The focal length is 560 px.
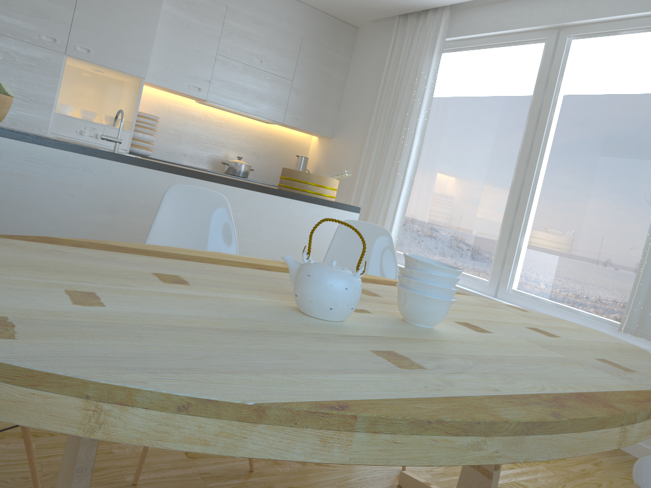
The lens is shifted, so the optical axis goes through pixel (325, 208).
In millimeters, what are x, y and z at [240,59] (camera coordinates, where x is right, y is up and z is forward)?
(-766, 1346, 5078)

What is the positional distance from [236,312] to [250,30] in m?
4.43

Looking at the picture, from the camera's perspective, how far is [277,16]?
5216 mm

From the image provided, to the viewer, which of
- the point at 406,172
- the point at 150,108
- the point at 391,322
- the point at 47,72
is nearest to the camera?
the point at 391,322

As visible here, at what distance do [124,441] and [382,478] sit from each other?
1690 mm

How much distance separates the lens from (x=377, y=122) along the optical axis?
5.12m

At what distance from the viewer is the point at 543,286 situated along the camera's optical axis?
3.67 metres

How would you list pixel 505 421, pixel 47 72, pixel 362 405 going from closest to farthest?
pixel 362 405, pixel 505 421, pixel 47 72

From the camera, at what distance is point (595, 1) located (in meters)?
3.62

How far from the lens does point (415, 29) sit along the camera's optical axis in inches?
195

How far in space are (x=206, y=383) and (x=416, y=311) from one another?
73 cm

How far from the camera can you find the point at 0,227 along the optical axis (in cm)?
246

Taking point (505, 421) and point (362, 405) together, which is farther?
point (505, 421)

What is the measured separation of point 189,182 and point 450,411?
2.32 meters

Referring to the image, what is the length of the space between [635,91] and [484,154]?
113 cm

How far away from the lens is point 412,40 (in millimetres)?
4956

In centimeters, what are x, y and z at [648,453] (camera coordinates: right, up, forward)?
(168, -127, 292)

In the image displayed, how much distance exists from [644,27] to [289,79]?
9.91 feet

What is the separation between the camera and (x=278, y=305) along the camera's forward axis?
1.23 metres

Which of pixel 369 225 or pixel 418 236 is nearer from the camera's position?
pixel 369 225

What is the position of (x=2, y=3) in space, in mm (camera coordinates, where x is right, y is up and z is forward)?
(-2206, 1403, 3848)

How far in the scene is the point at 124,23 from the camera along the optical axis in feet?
14.1

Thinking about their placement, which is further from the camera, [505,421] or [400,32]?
[400,32]
